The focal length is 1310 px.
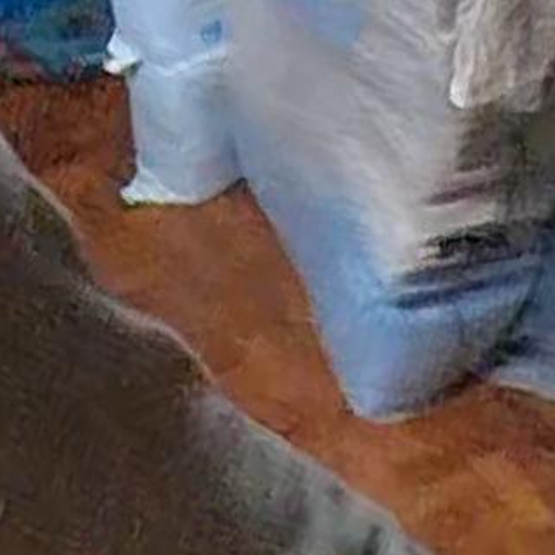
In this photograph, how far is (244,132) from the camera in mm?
1980

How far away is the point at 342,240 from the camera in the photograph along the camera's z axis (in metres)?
1.858

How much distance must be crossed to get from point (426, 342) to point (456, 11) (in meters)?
0.592

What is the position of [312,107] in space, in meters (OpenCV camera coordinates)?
(0.048, -0.233, 1.784)

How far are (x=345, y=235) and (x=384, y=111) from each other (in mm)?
281

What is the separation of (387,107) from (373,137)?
0.083 metres

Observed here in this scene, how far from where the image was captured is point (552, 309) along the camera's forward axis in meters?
1.730

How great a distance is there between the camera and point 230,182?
208.5 cm

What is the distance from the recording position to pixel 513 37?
1.374 m

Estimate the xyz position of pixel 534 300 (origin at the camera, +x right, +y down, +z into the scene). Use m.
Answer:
(0.339, 0.029, 1.730)

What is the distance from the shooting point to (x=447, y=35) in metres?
1.415

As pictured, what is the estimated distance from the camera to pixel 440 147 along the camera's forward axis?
1.548 meters

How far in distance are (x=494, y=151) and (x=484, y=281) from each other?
253mm

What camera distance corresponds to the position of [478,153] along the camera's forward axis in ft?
5.050

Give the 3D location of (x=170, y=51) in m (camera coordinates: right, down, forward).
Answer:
(-0.166, -0.349, 2.010)

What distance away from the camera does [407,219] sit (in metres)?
1.690

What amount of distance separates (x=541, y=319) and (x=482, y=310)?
3.11 inches
